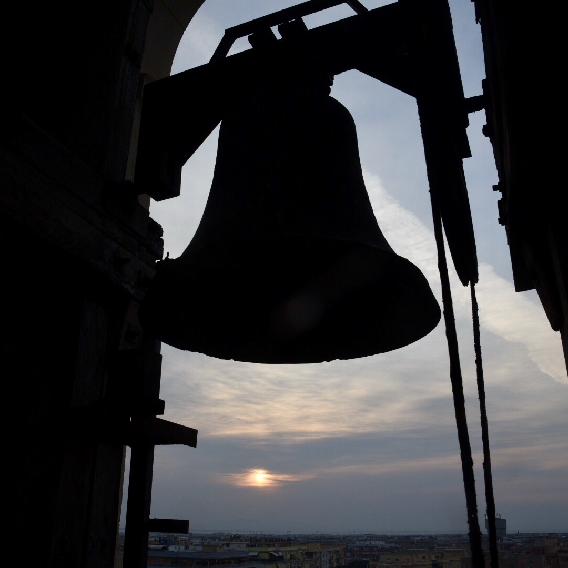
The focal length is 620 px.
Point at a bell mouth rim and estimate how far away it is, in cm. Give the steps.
Position in the image: (290, 301)
Endpoints: (141, 303), (435, 301)
Apparent span = √((435 − 141)² + (303 − 301)²) = 294 px
True span ≈ 100.6 cm
Distance from the camera = focal length × true span / apparent span = 620 × 100.6 / 294 = 212.1 cm
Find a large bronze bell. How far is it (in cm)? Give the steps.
Position in the image: (288, 247)
Endpoints: (285, 87), (291, 360)
Apparent span = √((291 − 285)² + (360 − 87)²) = 273 px
True span ≈ 88.6 cm
Distance from the camera = focal length × true span / apparent span = 620 × 88.6 / 273 = 201.2 cm
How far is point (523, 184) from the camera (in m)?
1.38
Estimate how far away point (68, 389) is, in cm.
187.0
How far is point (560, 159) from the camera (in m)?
1.36
